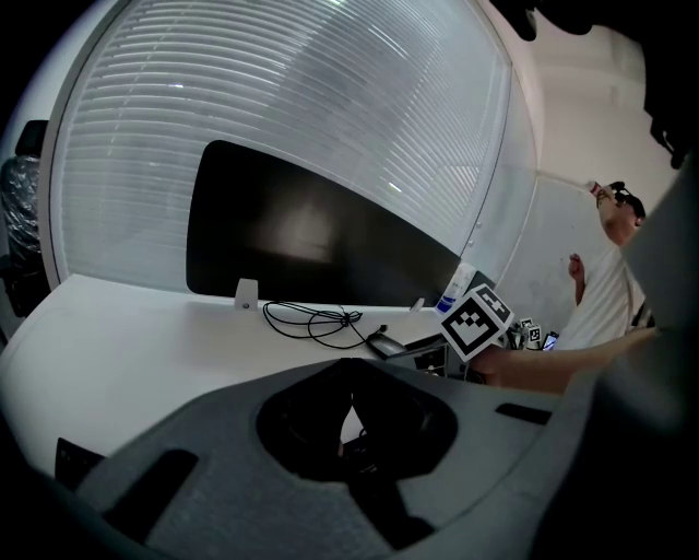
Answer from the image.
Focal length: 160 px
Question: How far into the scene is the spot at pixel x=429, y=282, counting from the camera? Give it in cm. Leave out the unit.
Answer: 55.6

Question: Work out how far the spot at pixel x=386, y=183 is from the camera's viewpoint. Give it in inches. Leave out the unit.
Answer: 13.4

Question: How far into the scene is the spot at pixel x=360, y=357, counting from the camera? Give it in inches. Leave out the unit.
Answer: 10.8

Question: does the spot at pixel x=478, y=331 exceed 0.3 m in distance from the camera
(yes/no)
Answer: No

